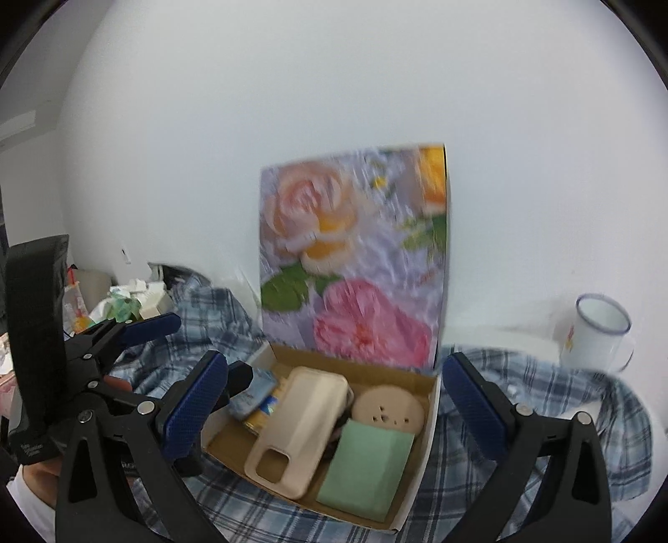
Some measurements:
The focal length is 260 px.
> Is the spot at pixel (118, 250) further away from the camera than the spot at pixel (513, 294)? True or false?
True.
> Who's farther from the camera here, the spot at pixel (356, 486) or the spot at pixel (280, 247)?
The spot at pixel (280, 247).
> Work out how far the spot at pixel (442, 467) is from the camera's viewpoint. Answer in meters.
0.188 metres.
